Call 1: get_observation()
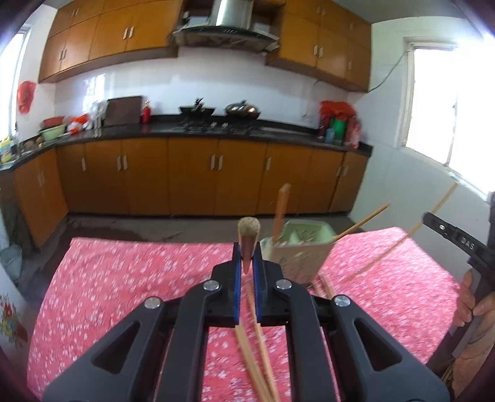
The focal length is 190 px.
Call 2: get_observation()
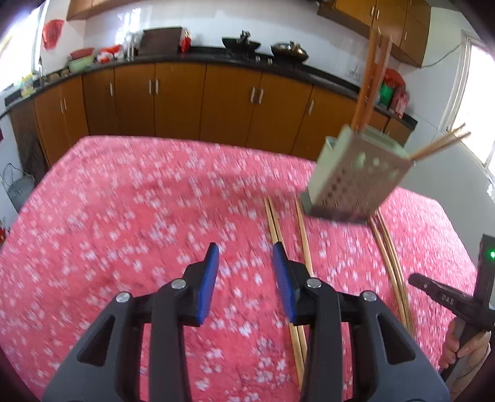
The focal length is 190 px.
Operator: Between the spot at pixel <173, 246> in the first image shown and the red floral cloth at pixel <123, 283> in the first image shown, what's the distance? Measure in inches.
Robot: 6.4 inches
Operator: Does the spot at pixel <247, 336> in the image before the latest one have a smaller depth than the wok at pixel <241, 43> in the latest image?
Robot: Yes
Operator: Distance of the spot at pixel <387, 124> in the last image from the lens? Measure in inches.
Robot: 48.7 inches
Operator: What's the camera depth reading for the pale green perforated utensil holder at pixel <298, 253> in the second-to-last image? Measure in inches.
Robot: 11.9 inches
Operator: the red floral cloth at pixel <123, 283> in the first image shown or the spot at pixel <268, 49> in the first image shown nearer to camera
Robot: The red floral cloth at pixel <123, 283> in the first image shown
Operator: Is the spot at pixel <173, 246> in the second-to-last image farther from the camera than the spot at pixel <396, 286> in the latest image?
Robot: Yes
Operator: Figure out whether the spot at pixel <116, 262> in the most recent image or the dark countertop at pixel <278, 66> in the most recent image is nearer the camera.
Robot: The spot at pixel <116, 262> in the most recent image
